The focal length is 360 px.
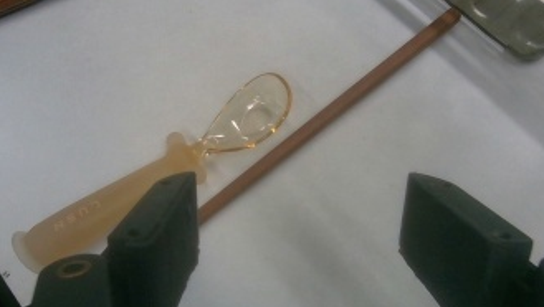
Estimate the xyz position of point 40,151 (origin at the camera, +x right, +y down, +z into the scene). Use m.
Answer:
(-0.109, -0.001, 0.167)

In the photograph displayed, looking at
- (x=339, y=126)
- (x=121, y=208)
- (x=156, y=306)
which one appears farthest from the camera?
(x=339, y=126)

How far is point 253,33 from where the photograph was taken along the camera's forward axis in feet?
0.599

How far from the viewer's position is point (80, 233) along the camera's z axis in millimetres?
140

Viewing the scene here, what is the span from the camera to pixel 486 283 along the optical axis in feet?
0.219

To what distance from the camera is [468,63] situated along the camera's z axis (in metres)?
0.176

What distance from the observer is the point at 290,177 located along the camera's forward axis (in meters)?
0.162

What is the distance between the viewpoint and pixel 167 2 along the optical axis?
0.189 meters

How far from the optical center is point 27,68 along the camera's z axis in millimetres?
179

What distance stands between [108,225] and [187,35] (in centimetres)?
10.0

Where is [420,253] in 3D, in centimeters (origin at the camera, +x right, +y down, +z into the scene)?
(3.7, 2.5, 8.8)

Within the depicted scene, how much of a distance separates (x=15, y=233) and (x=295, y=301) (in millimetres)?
127

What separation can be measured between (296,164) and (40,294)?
11.8 cm

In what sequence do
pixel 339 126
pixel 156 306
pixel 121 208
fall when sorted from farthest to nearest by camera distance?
1. pixel 339 126
2. pixel 121 208
3. pixel 156 306

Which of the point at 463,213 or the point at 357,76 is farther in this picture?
the point at 357,76

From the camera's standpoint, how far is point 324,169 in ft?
0.534

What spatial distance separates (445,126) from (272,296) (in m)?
0.110

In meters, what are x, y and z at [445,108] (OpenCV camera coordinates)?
(0.081, -0.021, 0.170)

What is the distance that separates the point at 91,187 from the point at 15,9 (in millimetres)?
106

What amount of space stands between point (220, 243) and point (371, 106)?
9.3 centimetres

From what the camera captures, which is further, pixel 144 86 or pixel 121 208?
pixel 144 86

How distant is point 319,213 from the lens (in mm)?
157

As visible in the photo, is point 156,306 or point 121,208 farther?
point 121,208
